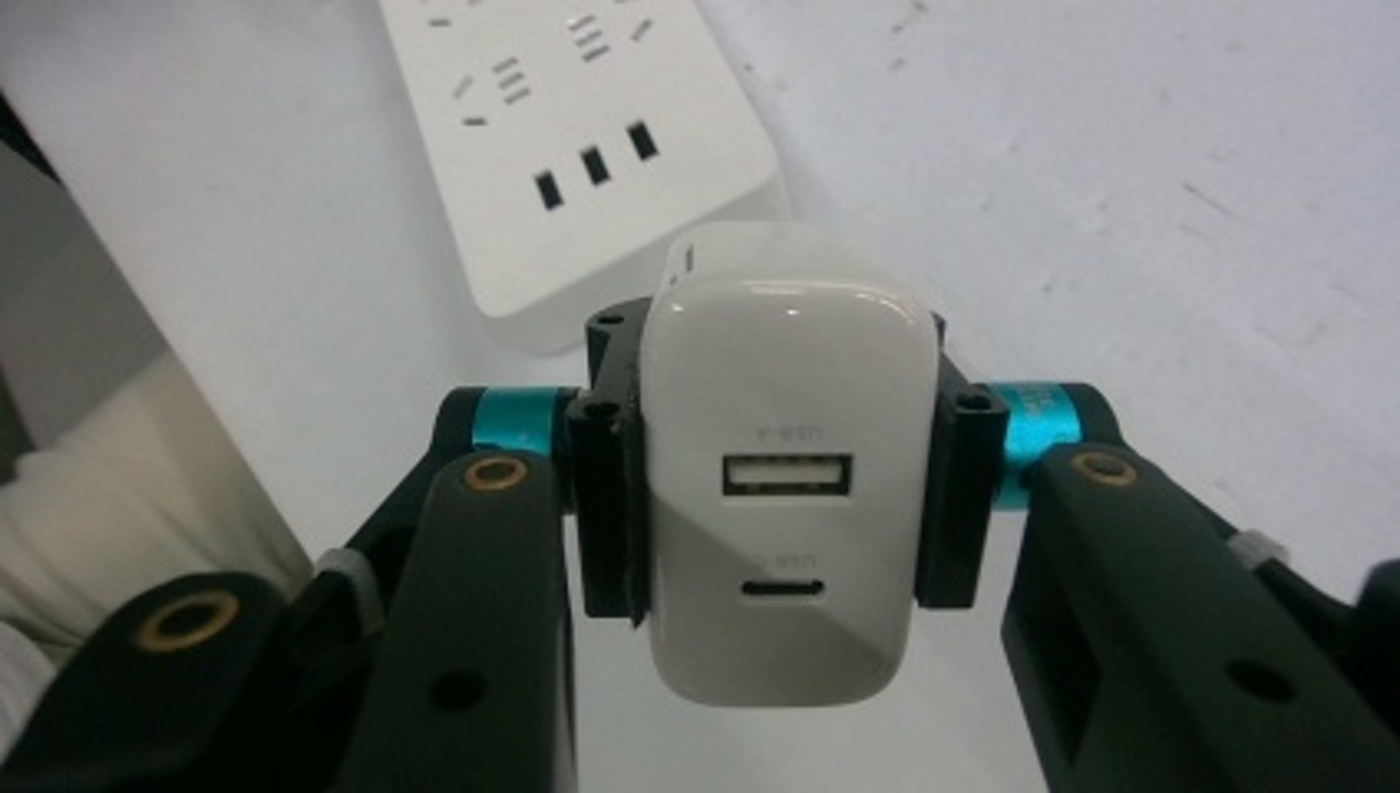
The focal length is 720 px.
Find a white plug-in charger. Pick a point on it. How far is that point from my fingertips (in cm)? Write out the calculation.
Where the fingertips would meet: pixel (755, 437), depth ≈ 11.2 cm
White plug-in charger: pixel (790, 341), depth ≈ 8.0 cm
Forward = object depth - fingertip depth = 8.0 - 11.2 = -3.2 cm
Right of the fingertips ≈ 0.1 cm
Down from the fingertips ≈ -1.3 cm
Total distance = √(forward² + right² + down²) = √((-3.2)² + 0.1² + (-1.3)²) = 3.5 cm
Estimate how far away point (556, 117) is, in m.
0.196
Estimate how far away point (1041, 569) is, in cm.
7.5
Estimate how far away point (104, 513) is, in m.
0.381
